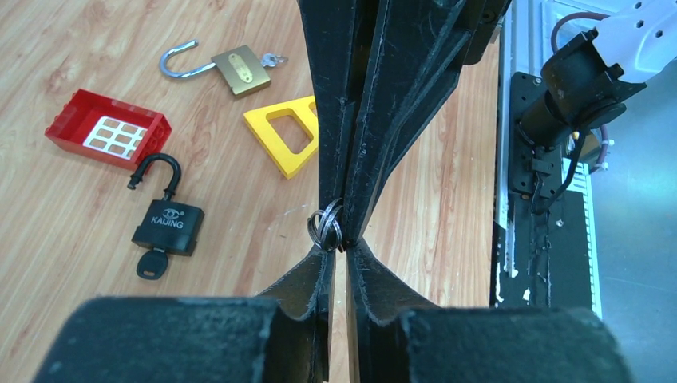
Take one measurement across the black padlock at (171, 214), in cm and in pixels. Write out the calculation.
Real span ≈ 5.5 cm
Opposite edges: (144, 217), (202, 212)
Apparent span = √((202 - 144)² + (217 - 212)²) = 58 px
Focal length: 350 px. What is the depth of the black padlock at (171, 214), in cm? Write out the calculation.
Depth = focal length × real span / apparent span = 350 × 5.5 / 58 = 33.2 cm
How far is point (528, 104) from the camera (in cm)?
49.6
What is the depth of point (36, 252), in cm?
33.8
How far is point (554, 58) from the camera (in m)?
0.38
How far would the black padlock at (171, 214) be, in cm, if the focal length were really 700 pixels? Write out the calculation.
Depth = focal length × real span / apparent span = 700 × 5.5 / 58 = 66.4 cm
